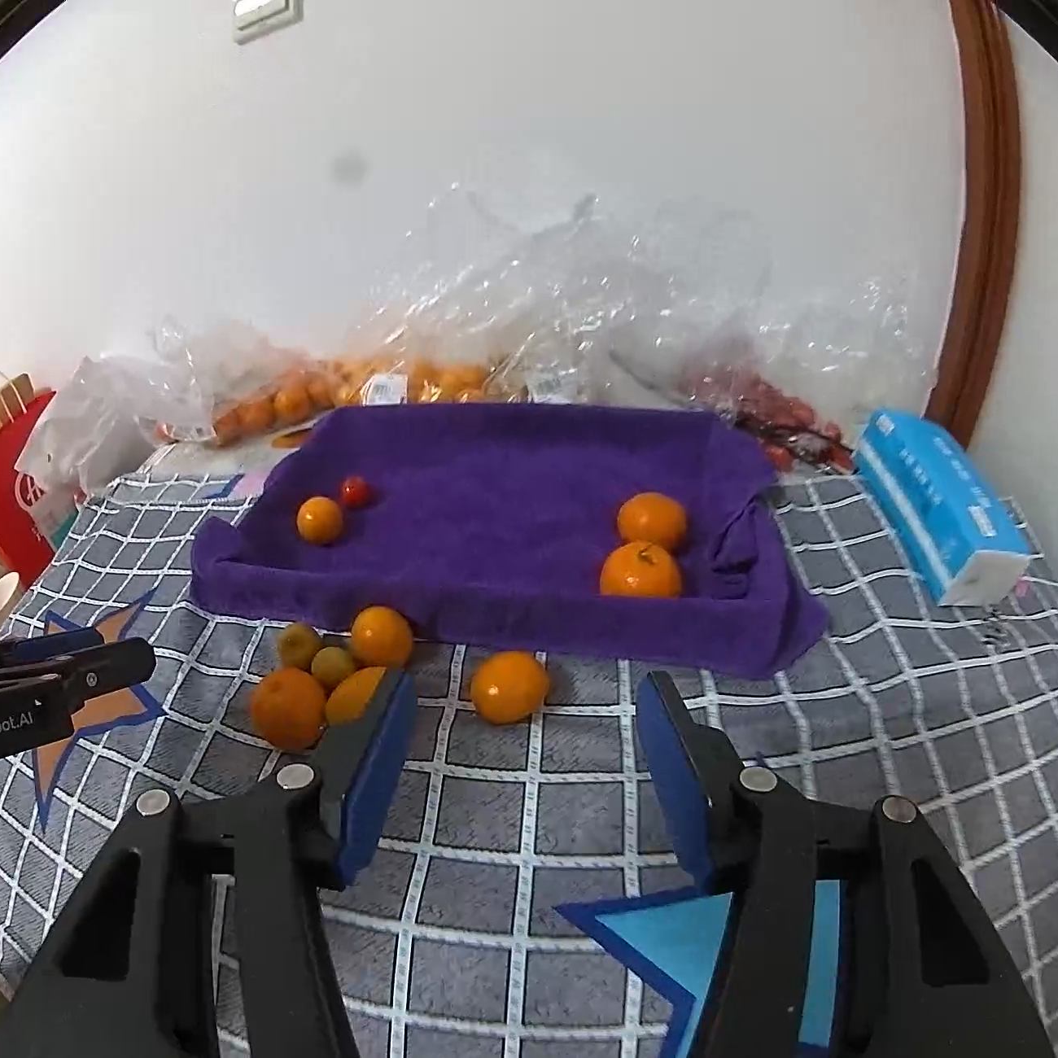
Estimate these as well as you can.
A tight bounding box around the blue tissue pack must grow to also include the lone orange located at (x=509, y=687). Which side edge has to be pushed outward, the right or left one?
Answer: left
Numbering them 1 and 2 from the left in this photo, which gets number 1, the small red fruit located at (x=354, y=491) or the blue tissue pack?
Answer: the small red fruit
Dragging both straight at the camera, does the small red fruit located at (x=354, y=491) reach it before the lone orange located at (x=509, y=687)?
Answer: no
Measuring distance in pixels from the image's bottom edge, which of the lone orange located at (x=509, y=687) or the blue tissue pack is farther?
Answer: the blue tissue pack
